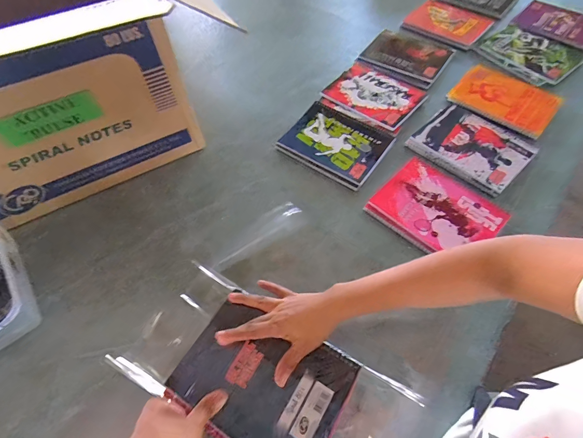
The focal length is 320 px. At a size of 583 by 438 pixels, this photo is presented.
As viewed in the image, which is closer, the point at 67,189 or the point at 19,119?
the point at 19,119

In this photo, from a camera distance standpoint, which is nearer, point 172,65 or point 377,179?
point 172,65

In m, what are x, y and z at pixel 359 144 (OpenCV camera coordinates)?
(0.140, -0.153, 0.663)

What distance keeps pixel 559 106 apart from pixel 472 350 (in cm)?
58.7

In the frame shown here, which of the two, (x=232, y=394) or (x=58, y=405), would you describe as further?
(x=58, y=405)

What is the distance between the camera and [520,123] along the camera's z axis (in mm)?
695

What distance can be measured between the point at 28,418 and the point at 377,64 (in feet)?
3.088

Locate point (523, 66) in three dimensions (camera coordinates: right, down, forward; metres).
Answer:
(0.580, -0.380, 0.806)

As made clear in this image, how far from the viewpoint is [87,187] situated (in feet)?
2.089

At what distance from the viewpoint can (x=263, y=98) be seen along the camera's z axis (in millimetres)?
759

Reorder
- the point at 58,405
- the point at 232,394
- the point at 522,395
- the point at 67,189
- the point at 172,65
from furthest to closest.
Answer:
the point at 67,189 > the point at 172,65 > the point at 58,405 > the point at 232,394 > the point at 522,395

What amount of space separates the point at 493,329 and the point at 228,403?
0.391 m

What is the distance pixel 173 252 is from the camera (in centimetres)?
55.1

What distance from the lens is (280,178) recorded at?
0.622 meters

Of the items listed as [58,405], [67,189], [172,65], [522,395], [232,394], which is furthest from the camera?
[67,189]

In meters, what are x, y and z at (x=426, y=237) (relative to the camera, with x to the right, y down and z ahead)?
(0.229, 0.031, 0.548)

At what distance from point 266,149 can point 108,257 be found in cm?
35.6

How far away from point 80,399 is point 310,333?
1.081 feet

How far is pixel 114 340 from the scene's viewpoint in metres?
0.481

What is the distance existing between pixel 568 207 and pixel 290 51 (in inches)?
64.81

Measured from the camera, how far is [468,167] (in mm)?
627

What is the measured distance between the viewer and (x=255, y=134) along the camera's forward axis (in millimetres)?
696

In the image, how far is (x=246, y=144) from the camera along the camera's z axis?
684mm
